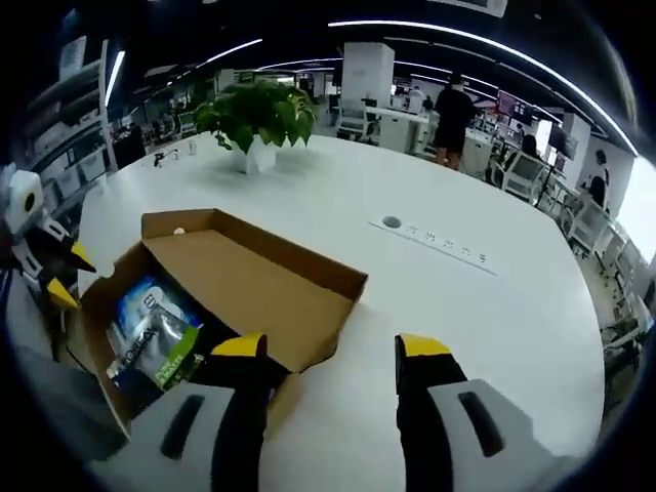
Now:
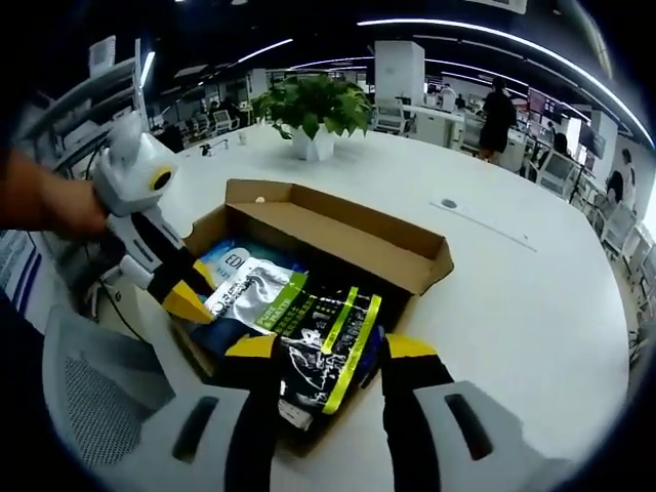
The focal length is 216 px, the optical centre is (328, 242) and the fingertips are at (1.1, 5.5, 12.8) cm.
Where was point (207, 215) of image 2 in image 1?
[127, 252]
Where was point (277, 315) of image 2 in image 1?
[170, 371]
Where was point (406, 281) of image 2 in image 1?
[292, 349]
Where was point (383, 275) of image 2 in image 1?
[274, 337]
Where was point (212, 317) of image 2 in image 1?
[123, 367]
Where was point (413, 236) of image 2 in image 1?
[332, 274]
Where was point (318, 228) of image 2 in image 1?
[231, 265]
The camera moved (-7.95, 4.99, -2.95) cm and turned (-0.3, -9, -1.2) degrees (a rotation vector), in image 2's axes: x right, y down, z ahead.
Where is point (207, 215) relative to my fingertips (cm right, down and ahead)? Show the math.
In image 1: (127, 252)
Lens distortion: too large to triangulate
Depth ≈ 28.3 cm
Right of the camera ≈ -17.9 cm
Down from the camera ≈ -3.9 cm
From the fingertips = (right, down, depth) − fingertips = (-17.9, -3.9, 28.3) − (1.1, 5.5, 12.8) = (-19.0, -9.4, 15.5) cm
Between the fingers? no
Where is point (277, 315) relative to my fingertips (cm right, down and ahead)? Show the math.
In image 1: (170, 371)
Lens distortion: too large to triangulate
Depth ≈ 18.3 cm
Right of the camera ≈ -4.6 cm
Down from the camera ≈ 6.6 cm
From the fingertips = (right, down, depth) − fingertips = (-4.6, 6.6, 18.3) − (1.1, 5.5, 12.8) = (-5.7, 1.1, 5.5) cm
Between the fingers? no
